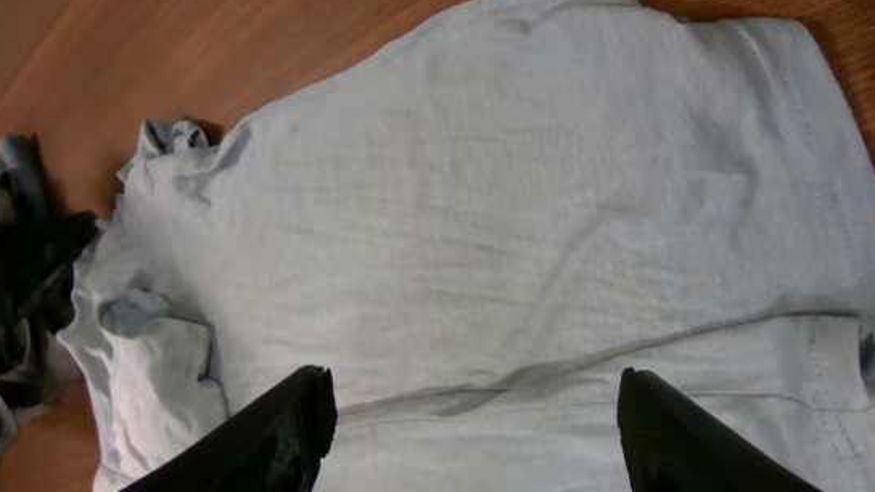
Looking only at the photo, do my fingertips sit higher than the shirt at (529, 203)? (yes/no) No.
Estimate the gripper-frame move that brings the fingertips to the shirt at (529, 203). In the gripper's frame, the offset from the fingertips to the shirt at (529, 203) is 2.6 cm right, 4.0 cm down and 17.0 cm forward.
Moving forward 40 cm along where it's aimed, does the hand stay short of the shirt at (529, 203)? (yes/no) no
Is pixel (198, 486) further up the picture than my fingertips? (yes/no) No.
